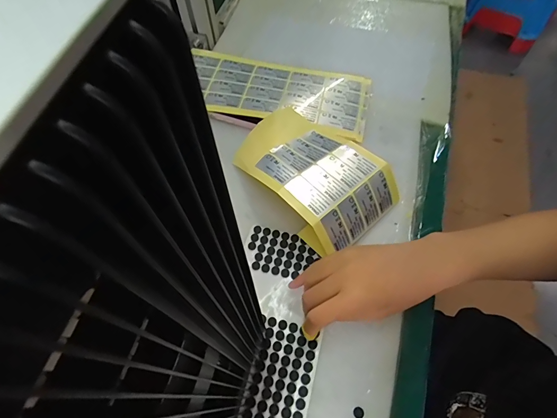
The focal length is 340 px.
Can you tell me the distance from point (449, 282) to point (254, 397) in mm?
219

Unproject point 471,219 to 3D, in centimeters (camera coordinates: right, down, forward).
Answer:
(72.8, 3.9, 129.6)

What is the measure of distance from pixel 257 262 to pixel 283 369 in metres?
0.116

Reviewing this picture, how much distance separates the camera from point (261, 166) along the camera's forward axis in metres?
0.412

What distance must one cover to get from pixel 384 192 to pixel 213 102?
0.882 ft

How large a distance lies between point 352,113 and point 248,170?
0.183 metres

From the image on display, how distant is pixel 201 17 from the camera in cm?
53.4

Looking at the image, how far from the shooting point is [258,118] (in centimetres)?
48.0

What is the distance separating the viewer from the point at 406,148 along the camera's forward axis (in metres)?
0.476

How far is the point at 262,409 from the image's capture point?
326 millimetres

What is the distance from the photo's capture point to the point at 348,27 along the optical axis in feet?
2.427

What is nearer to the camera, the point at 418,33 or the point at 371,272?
the point at 371,272

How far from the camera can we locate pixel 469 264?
13.74 inches

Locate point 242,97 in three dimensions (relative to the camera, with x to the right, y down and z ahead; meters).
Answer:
(-0.052, -0.162, 0.501)

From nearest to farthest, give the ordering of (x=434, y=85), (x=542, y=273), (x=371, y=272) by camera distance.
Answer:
1. (x=371, y=272)
2. (x=542, y=273)
3. (x=434, y=85)

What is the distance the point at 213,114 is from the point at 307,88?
0.474 ft

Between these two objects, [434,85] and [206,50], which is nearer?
[206,50]

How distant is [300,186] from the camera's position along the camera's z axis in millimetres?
386

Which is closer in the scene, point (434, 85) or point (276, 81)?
point (276, 81)

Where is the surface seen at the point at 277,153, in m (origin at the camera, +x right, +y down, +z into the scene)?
(-0.001, -0.068, 0.424)

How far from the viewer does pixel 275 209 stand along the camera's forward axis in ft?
1.396

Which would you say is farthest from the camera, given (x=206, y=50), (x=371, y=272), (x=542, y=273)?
(x=206, y=50)

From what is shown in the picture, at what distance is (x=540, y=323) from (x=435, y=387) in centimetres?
89.7
